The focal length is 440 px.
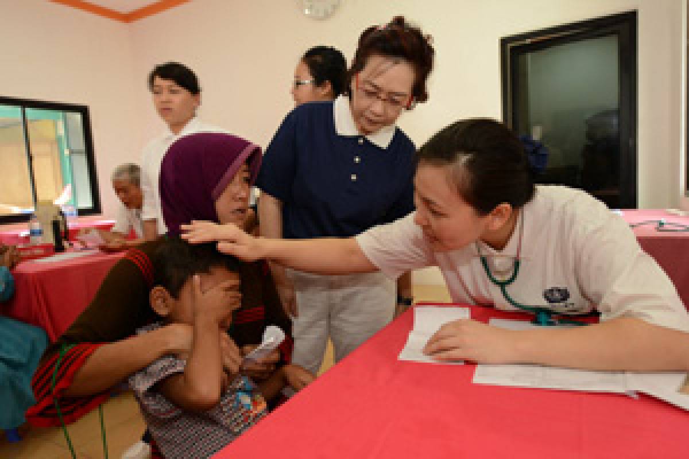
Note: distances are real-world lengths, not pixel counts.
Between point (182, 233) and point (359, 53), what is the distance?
76cm

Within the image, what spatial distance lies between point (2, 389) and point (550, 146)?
152 inches

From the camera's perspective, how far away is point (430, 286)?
4.07 metres

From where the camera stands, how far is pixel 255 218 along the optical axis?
5.66 feet

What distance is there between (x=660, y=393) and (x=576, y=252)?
359mm

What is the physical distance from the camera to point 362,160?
1.37 meters

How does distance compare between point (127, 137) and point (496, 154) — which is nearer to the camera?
point (496, 154)

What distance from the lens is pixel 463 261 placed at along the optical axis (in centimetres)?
109

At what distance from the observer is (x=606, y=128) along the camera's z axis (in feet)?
10.9

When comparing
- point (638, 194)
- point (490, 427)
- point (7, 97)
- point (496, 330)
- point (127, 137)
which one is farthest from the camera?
point (127, 137)

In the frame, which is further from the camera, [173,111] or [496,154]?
[173,111]

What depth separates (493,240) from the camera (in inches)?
41.0

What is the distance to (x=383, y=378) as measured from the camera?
696 millimetres

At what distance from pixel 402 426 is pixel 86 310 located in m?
0.69

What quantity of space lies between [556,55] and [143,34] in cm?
497

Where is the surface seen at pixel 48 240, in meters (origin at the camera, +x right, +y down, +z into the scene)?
(-1.89, 0.07, 2.79)

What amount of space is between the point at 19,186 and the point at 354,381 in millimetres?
5351

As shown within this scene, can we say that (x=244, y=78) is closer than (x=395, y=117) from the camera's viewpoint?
No

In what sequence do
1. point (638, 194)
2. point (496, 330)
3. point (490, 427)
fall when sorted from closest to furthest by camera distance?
point (490, 427)
point (496, 330)
point (638, 194)

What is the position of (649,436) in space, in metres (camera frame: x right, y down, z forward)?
(0.36, 0.25, 0.52)

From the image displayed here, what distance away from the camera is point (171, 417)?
0.87m

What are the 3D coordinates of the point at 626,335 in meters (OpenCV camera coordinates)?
(0.45, 0.17, 0.69)

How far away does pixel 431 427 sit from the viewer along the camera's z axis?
55 centimetres
